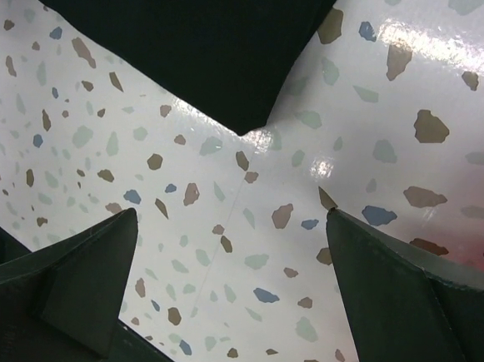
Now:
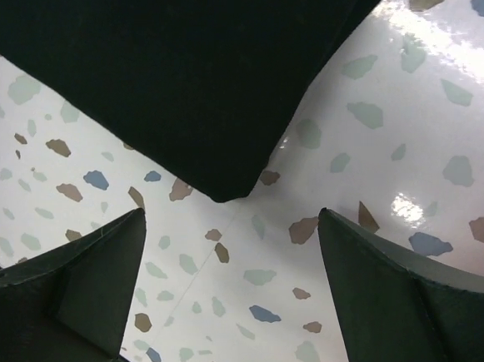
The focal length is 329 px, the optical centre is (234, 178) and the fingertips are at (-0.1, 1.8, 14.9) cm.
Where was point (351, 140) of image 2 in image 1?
[303, 139]
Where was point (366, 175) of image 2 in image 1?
[318, 164]
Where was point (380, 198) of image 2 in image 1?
[332, 181]
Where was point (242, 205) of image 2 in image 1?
[235, 202]
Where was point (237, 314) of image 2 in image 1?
[244, 298]
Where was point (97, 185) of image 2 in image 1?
[133, 201]
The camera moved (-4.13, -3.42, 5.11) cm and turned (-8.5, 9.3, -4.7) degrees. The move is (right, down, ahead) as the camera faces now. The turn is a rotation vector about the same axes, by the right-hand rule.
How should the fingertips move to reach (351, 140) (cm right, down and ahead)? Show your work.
Match in image 1: (303, 139)
Lens distortion: small
Without the rotation = (303, 139) rotated by (8.5, -9.3, 4.7) degrees = (255, 93)
Parallax in x = 255 - 351 = -96 px
Pixels from centre = 255 - 234 = 21 px
Depth = (focal length * move right - pixels from centre * move ahead) / parallax = (329 * (-4.13) - 21 * 5.11) / (-96) = (-1358.77 - 107.31) / (-96) = -1466.08 / (-96) = 15.3 cm
Right of the camera = (x - centre x) * depth / focal length = (351 - 234) * 15.3 / 329 = 5.4 cm
Down from the camera = (y - centre y) * depth / focal length = (140 - 178) * 15.3 / 329 = -1.8 cm
From the fingertips = (right, down, depth) - fingertips = (5.4, -1.8, 15.3) - (-0.1, 1.8, 14.9) = (5.5, -3.6, 0.4) cm
If I closed now, would that point be between the fingertips? no
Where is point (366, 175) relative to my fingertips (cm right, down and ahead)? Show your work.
Match in image 1: (318, 164)
Lens distortion: small
Without the rotation = (318, 164) rotated by (8.5, -9.3, 4.7) degrees = (267, 120)
Parallax in x = 267 - 366 = -99 px
Pixels from centre = 267 - 234 = 33 px
Depth = (focal length * move right - pixels from centre * move ahead) / parallax = (329 * (-4.13) - 33 * 5.11) / (-99) = (-1358.77 - 168.63) / (-99) = -1527.4 / (-99) = 15.4 cm
Right of the camera = (x - centre x) * depth / focal length = (366 - 234) * 15.4 / 329 = 6.2 cm
Down from the camera = (y - centre y) * depth / focal length = (175 - 178) * 15.4 / 329 = -0.1 cm
From the fingertips = (right, down, depth) - fingertips = (6.2, -0.1, 15.4) - (-0.1, 1.8, 14.9) = (6.3, -1.9, 0.5) cm
If I closed now, would that point be between the fingertips? no
